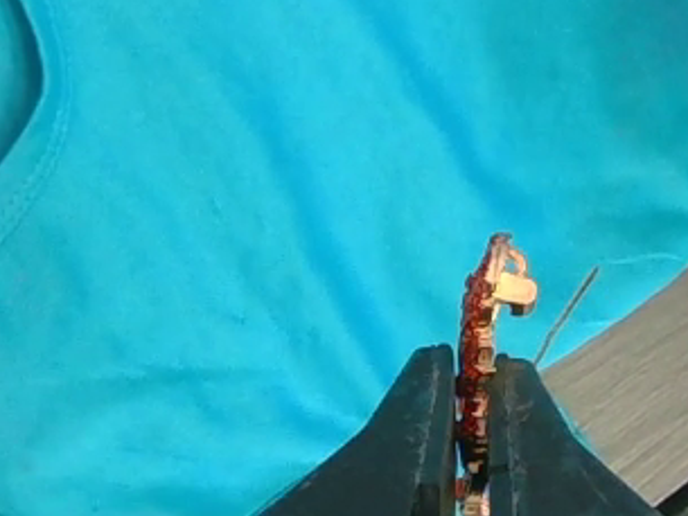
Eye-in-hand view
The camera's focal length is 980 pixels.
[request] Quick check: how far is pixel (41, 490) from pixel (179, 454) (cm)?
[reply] approximately 4 centimetres
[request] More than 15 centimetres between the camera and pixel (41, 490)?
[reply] yep
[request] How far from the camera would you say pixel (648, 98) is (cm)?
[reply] approximately 41 centimetres
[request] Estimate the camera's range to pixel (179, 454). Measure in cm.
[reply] approximately 31 centimetres
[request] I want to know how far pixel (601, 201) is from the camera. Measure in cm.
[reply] approximately 40 centimetres
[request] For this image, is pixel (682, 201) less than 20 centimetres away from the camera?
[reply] nope
